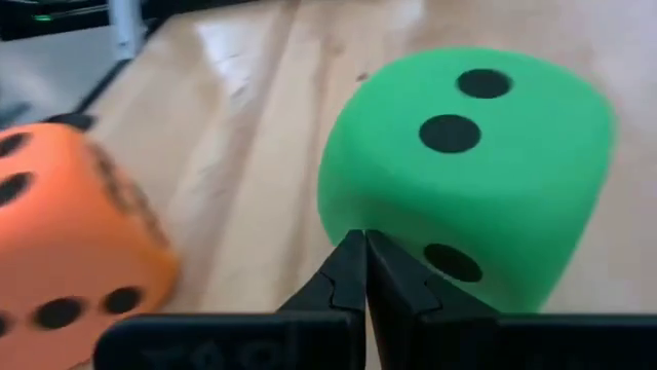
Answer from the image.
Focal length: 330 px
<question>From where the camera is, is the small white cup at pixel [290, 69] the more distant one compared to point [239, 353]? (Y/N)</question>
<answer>Not visible</answer>
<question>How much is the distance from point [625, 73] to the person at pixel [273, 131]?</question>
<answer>Not in this picture</answer>
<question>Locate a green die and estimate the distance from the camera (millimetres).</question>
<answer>[467, 169], 87 mm</answer>
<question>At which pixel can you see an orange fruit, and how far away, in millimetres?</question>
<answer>Not in frame</answer>
